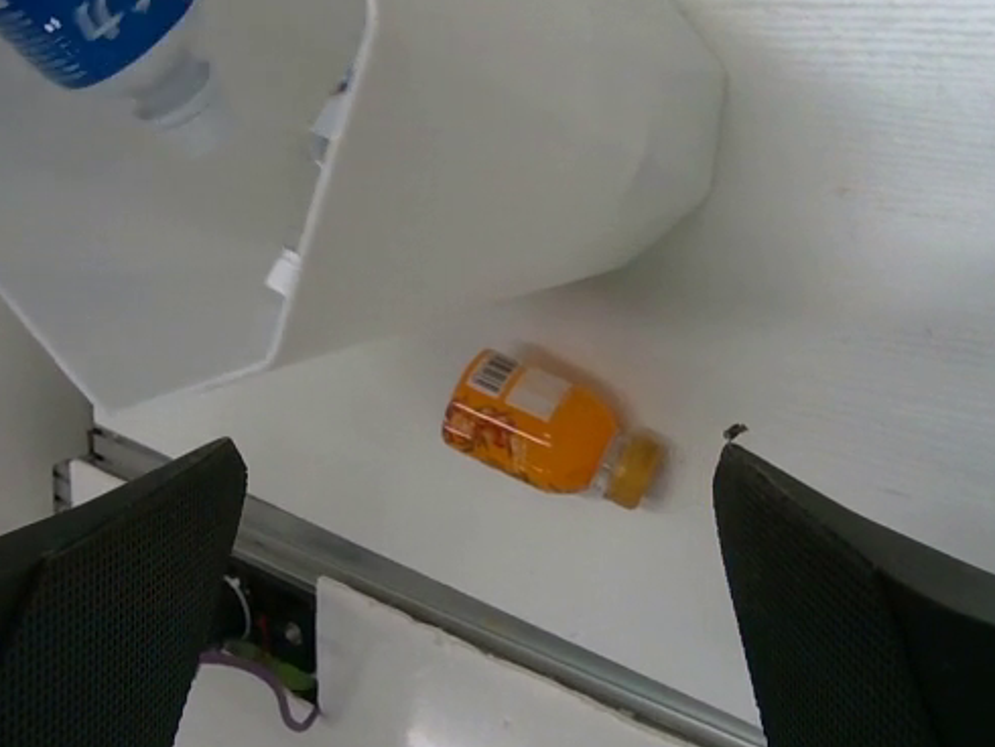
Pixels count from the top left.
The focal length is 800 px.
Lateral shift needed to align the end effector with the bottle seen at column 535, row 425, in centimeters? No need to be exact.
2 centimeters to the right
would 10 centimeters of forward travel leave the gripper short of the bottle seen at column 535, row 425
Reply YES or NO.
YES
